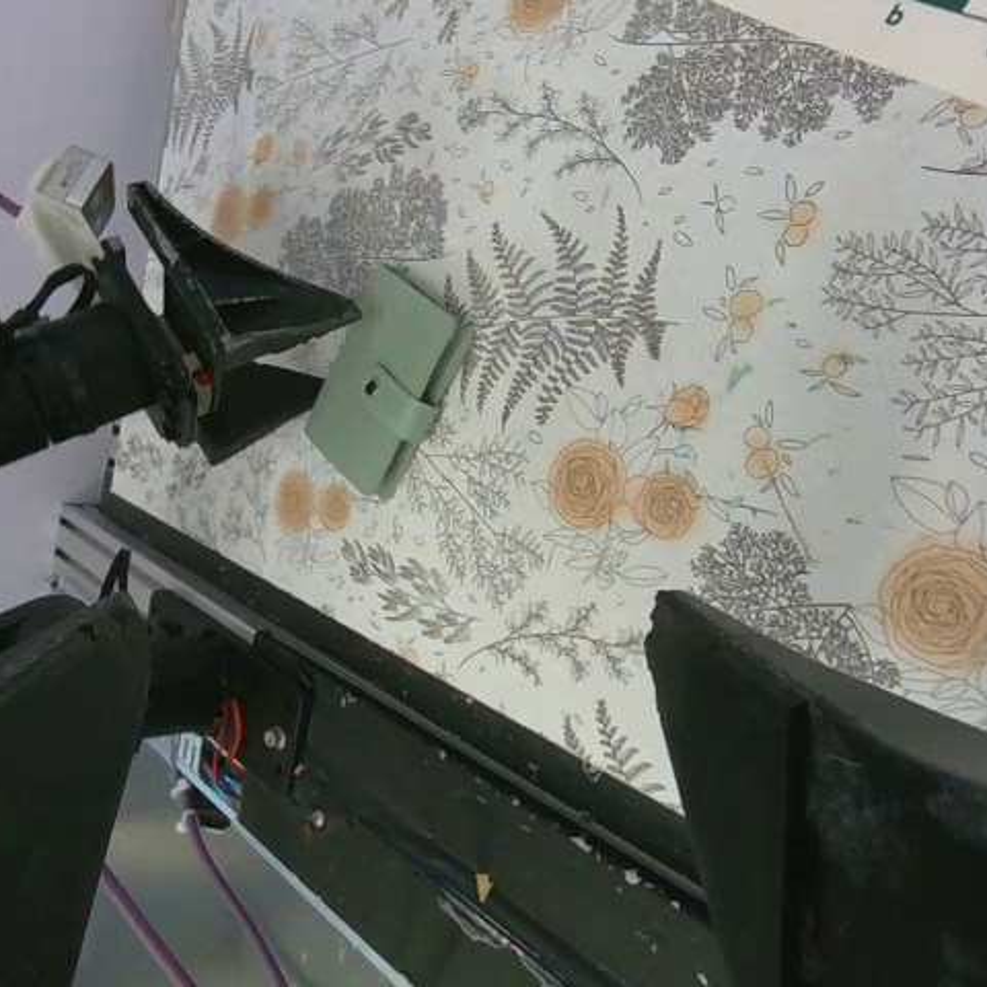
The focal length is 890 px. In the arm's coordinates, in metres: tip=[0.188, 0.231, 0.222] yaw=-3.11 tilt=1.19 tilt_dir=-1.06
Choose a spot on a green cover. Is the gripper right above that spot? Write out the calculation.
Green cover: pixel (404, 350)
Spot straight below the gripper: (895, 598)
Error right in the image ≈ -0.227 m
Error up in the image ≈ 0.126 m
Image right, in the arm's axes = (cos(yaw), sin(yaw)) = (cos(-3.11), sin(-3.11)) = (-1.000, -0.032)
Image up, in the arm's axes = (-sin(yaw), cos(yaw)) = (0.032, -1.000)
Move = error right * image right + error up * image up = -0.227 * (-1.000, -0.032) + 0.126 * (0.032, -1.000) = (0.231, -0.119) m
Goal = tip + move = (0.188, 0.231) + (0.231, -0.119) = (0.419, 0.112) m
Distance to move = sqrt(0.231^2 + (-0.119)^2) = 0.260 m
Lined up (within 0.02 m)? 0.260 >= 0.02, so no
